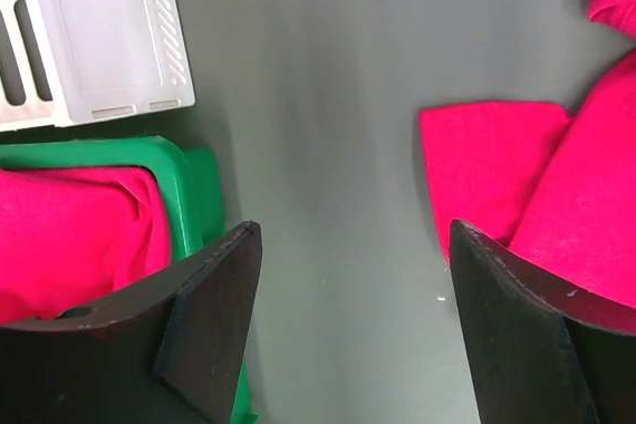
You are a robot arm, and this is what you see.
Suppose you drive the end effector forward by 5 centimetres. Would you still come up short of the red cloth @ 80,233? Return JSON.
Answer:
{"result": false}
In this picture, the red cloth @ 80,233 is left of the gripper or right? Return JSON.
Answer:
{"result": "left"}
